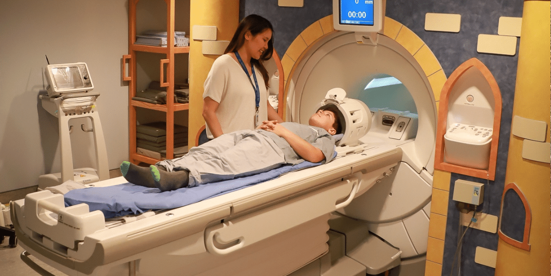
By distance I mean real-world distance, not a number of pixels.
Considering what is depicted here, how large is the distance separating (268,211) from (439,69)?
1328 millimetres

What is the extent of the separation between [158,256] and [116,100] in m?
3.71

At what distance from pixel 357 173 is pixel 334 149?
0.70ft

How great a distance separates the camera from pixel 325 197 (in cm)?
261

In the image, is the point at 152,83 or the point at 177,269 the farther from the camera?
the point at 152,83

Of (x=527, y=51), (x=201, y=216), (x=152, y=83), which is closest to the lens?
(x=201, y=216)

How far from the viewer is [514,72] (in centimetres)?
262

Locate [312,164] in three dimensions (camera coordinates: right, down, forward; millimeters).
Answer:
(196, 142, 2680)

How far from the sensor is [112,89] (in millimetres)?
5234

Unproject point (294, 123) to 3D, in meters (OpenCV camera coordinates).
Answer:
(0.11, -0.09, 2.93)

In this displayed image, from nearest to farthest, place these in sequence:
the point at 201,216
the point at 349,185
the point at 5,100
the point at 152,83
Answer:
the point at 201,216 → the point at 349,185 → the point at 5,100 → the point at 152,83

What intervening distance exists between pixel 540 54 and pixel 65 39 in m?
4.07

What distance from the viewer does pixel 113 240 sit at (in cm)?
168

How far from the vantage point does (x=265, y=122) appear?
2.76 metres

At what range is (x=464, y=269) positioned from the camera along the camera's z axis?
292 cm

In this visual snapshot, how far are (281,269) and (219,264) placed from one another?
0.49 m

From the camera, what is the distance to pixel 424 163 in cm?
316

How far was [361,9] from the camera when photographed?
2.90 m

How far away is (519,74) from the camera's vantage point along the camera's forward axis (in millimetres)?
2439

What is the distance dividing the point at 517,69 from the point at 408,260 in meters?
1.41

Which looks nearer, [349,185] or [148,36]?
[349,185]

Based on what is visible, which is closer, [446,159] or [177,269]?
[177,269]

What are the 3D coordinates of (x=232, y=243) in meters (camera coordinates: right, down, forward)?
(-0.20, 0.49, 2.35)
